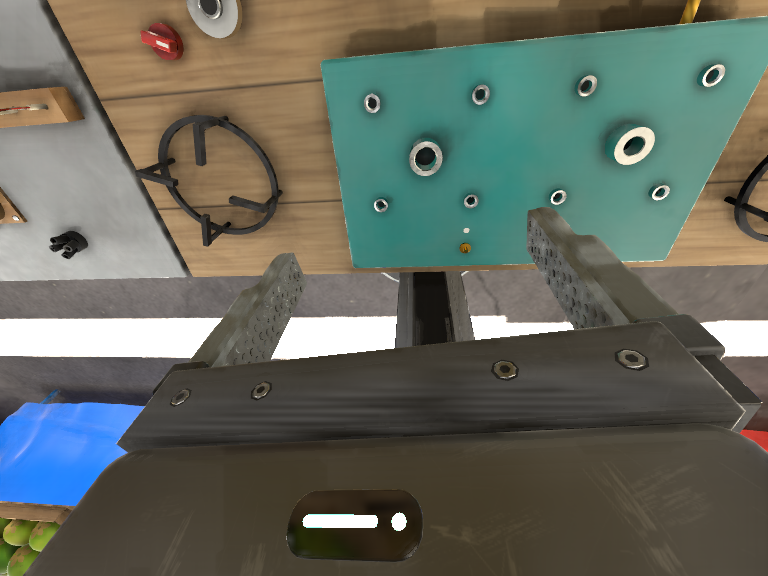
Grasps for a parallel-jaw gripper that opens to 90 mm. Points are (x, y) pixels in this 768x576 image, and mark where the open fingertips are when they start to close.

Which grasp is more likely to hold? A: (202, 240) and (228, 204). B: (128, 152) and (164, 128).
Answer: A

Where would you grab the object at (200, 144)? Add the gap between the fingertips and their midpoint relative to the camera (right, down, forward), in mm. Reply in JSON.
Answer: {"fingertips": [[198, 108], [221, 169]], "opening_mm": 74, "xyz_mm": [-230, -195, 411]}

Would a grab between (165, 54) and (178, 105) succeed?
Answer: No

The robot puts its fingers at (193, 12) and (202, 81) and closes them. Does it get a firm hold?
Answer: No

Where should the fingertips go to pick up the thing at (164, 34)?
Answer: [[158, 12], [174, 70]]

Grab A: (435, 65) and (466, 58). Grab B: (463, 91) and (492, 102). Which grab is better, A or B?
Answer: B

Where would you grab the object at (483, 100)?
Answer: [[469, 113], [489, 73]]

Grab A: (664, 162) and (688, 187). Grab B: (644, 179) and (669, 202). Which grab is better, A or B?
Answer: B

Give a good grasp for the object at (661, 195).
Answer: [[642, 205], [671, 175]]

